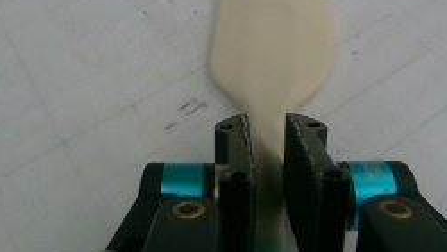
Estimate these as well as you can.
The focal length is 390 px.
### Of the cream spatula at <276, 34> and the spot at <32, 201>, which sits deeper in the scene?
the cream spatula at <276, 34>

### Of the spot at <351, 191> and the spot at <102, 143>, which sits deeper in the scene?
the spot at <102, 143>

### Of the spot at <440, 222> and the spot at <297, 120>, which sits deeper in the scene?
the spot at <297, 120>

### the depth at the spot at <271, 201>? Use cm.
9.5 centimetres

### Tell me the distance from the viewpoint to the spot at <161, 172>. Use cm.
7.9 centimetres

